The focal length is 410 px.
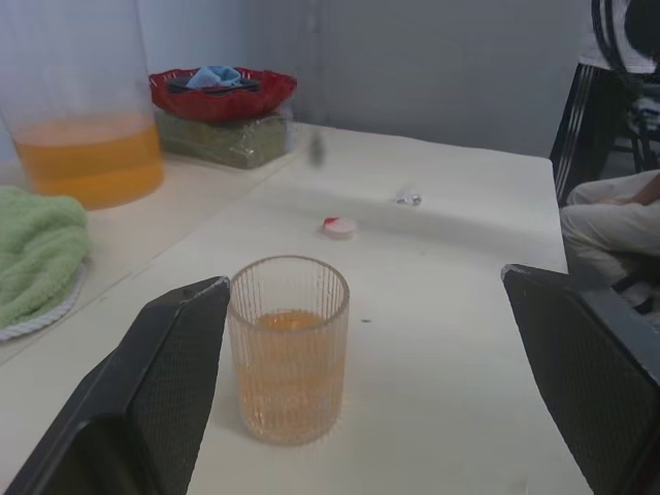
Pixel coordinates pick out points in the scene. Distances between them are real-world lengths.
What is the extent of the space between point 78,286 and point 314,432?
254 mm

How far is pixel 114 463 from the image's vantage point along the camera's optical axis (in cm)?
5.9

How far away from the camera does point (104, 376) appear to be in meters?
0.06

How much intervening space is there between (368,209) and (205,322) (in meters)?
0.43

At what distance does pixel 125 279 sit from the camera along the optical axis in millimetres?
377

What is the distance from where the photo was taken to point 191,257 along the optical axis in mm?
412

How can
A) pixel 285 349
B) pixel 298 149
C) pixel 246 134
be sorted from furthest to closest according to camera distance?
pixel 298 149
pixel 246 134
pixel 285 349

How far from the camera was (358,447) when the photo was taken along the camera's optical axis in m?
0.24

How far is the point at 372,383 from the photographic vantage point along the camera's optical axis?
0.28m

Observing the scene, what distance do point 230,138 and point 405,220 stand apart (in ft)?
0.93

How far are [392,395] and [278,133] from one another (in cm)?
48.3

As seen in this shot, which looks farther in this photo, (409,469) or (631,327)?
(409,469)

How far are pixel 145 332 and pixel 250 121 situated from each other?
0.57 meters

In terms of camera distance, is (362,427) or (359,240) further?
(359,240)

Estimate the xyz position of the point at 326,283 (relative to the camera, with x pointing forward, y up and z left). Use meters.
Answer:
(0.246, -0.022, 0.003)

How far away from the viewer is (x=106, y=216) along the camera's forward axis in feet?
1.58

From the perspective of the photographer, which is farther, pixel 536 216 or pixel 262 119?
pixel 262 119

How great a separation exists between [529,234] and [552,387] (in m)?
0.43

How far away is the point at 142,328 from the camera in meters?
0.07

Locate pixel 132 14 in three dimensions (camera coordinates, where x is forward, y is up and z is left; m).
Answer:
(0.461, 0.264, 0.227)

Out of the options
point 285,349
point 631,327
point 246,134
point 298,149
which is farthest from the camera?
point 298,149

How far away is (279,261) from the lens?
0.845ft

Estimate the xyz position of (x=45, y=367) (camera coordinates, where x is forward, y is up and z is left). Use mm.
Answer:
(290, -88, 206)
